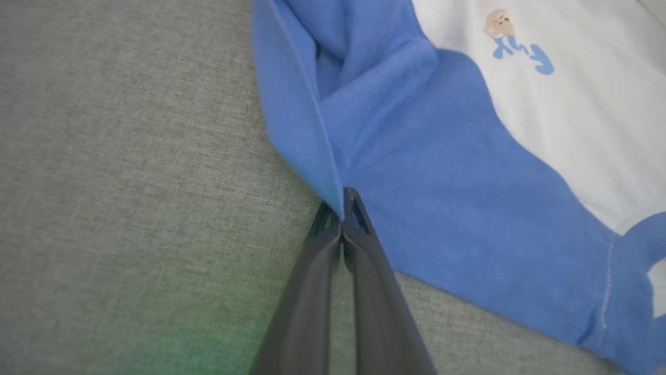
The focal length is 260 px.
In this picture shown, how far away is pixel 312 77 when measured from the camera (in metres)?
0.101

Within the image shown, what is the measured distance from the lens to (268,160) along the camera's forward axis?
0.099 meters

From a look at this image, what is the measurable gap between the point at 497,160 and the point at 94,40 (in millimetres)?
185

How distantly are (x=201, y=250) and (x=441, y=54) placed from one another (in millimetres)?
136

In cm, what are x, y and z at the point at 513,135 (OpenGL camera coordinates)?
(8.6, 2.0, -11.9)

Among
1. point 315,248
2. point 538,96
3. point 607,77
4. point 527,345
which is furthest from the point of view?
point 607,77

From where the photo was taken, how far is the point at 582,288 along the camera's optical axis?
0.100m

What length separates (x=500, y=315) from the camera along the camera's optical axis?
96 millimetres

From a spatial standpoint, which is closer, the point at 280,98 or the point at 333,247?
the point at 333,247

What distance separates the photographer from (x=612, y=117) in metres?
0.139

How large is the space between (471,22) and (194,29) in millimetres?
142

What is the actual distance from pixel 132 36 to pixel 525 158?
0.607 feet

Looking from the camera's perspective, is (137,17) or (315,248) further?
(137,17)

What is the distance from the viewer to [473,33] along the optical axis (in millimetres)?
133

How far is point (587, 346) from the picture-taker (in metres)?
0.096

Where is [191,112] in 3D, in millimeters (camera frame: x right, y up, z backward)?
(-56, 26, -101)

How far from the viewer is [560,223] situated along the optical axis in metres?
0.108

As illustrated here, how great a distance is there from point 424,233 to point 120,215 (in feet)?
0.364

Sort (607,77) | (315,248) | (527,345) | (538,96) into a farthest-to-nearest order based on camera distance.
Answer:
(607,77), (538,96), (527,345), (315,248)

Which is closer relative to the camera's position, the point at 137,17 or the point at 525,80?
the point at 137,17

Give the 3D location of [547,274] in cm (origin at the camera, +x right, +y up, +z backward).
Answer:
(8.7, -3.9, -10.0)

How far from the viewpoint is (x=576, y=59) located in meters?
0.153

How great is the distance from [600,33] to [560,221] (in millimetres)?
168
